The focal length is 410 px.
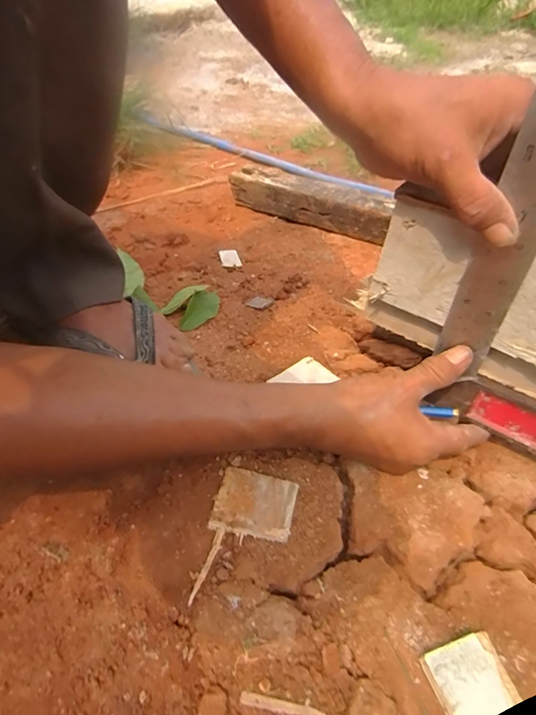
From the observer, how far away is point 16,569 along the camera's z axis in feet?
0.848

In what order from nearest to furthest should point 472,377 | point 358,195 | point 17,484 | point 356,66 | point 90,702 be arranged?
point 90,702
point 356,66
point 17,484
point 472,377
point 358,195

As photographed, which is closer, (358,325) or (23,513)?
(23,513)

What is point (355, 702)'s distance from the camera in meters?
0.216

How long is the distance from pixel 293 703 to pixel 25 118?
0.343 m

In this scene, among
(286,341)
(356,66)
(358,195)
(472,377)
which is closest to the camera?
(356,66)

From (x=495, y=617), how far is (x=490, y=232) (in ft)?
0.781

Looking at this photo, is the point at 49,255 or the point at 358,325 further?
the point at 358,325

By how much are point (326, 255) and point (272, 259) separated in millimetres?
80

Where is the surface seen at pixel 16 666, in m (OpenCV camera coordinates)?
(-0.139, 0.171, 0.222)

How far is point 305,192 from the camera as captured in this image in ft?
2.109

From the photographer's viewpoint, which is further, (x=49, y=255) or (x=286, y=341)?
(x=286, y=341)

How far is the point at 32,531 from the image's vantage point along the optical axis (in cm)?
27.2

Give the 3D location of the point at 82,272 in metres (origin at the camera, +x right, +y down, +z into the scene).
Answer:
(-0.159, -0.073, 0.357)

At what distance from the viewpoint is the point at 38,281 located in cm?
34.0

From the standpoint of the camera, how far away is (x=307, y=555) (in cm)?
28.2

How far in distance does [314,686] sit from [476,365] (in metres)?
0.243

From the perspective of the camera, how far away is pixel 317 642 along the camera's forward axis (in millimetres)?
241

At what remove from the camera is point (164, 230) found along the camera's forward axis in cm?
67.8

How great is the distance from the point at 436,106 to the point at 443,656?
1.023 feet

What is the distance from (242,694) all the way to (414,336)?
27.7 cm

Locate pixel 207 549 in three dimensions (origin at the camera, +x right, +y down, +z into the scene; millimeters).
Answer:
(-42, 134, 283)

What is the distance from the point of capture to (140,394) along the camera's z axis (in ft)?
0.817
